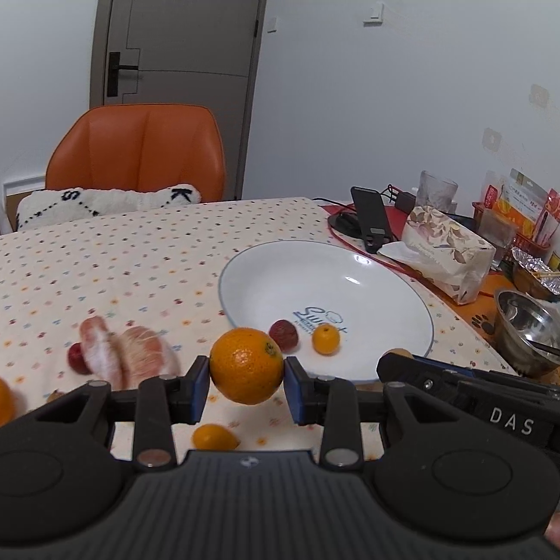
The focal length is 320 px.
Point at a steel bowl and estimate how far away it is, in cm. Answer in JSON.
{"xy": [523, 322], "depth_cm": 31.0}
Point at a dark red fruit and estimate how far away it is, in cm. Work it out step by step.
Location: (281, 331)
Edge pixels: (275, 322), (295, 347)
Apparent size = √((295 - 275)² + (347 - 322)²) = 32 px
Actual size ≈ 2.7 cm
Depth = focal length × actual size / apparent size = 320 × 2.7 / 32 = 27.0 cm
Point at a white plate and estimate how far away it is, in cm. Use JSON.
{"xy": [310, 284], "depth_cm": 34.9}
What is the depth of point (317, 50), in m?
1.070
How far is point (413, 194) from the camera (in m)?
0.683
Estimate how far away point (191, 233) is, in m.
0.443
